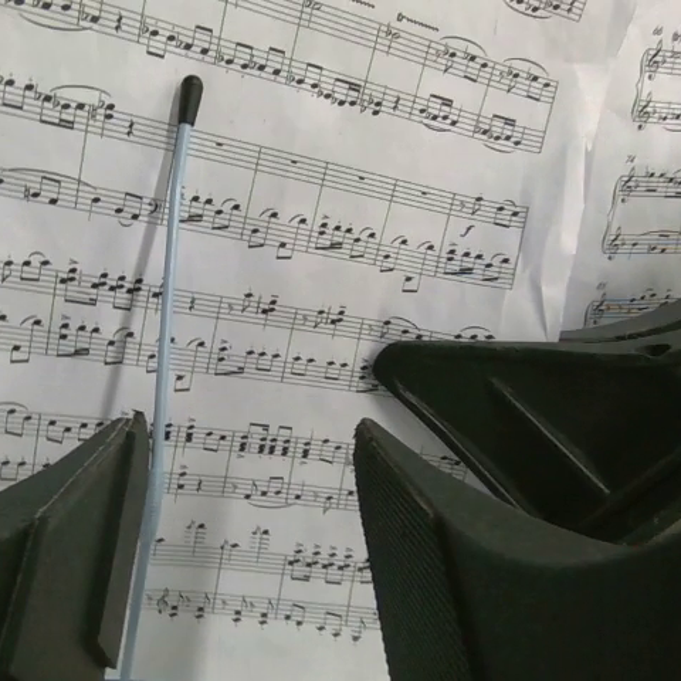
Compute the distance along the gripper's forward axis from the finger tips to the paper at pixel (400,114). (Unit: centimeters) The paper at pixel (400,114) is 8.6 centimeters ahead.
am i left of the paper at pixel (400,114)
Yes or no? yes
